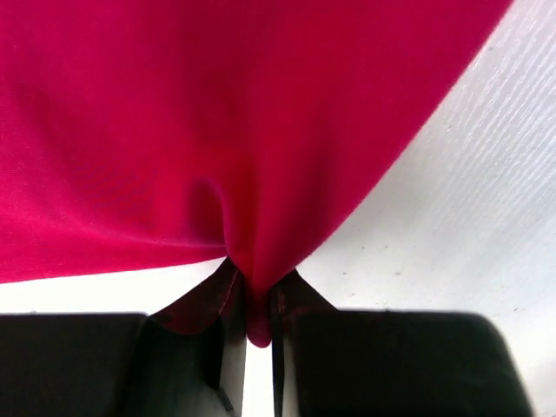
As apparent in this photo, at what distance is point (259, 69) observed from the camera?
0.321 feet

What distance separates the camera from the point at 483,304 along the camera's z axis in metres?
0.172

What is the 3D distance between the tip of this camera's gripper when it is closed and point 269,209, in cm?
3.4

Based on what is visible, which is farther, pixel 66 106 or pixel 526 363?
pixel 526 363

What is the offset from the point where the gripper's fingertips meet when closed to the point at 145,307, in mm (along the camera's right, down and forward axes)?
(-62, 32, 28)

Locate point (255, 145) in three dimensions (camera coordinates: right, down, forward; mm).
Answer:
(-6, -22, 112)

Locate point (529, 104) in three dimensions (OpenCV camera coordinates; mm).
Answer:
(79, -34, 103)

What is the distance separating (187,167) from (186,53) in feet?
0.119

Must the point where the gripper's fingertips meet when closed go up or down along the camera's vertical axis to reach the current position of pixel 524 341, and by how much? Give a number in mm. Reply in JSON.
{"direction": "down", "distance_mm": 58}

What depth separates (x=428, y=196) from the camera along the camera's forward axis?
0.417ft

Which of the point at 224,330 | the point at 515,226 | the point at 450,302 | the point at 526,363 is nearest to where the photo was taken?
the point at 224,330

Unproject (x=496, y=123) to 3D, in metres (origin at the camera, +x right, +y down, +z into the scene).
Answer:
(0.071, -0.029, 0.108)

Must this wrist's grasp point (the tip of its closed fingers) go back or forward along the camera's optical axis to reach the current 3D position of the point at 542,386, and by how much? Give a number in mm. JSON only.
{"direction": "forward", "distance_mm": 84}

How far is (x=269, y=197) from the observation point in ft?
0.393

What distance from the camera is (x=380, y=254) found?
5.84 inches

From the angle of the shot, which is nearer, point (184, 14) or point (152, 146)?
point (184, 14)

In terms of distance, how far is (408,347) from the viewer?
3.2 centimetres

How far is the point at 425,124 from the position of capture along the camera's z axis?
0.108 meters

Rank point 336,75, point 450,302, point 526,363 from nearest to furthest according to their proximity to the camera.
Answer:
point 336,75, point 450,302, point 526,363

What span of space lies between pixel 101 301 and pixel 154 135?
0.356 feet

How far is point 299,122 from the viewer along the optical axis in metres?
0.107

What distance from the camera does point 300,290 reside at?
0.092 metres

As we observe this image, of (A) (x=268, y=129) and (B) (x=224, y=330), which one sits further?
(A) (x=268, y=129)

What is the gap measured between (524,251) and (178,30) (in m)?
0.160

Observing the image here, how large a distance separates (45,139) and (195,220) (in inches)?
2.20

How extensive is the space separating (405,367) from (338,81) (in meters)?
0.088
